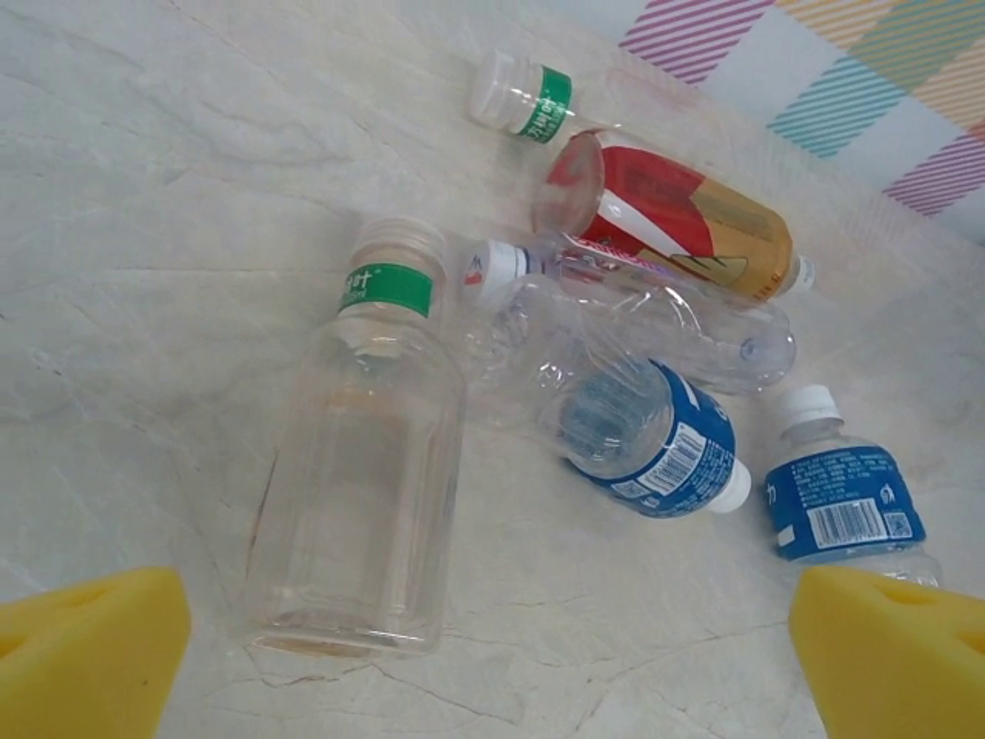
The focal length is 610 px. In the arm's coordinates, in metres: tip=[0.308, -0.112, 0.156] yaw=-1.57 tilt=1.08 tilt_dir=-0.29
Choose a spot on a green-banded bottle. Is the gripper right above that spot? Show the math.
Green-banded bottle: at (362, 478)
Spot straight below the gripper: (288, 673)
Error right in the picture ≈ 0.002 m
Error up in the picture ≈ 0.049 m
Picture right, in the arm's axes = (cos(yaw), sin(yaw)) = (cos(-1.57), sin(-1.57)) = (0.001, -1.000)
Picture up, in the arm's axes = (-sin(yaw), cos(yaw)) = (1.000, 0.001)
Move = error right × picture right + error up × picture up = 0.002 × (0.001, -1.000) + 0.049 × (1.000, 0.001) = (0.049, -0.002) m
Target = tip + move = (0.308, -0.112) + (0.049, -0.002) = (0.357, -0.114) m
Distance to move = √(0.049² + (-0.002)²) = 0.049 m
Lined up (within 0.02 m)? 0.049 ≥ 0.02, so no
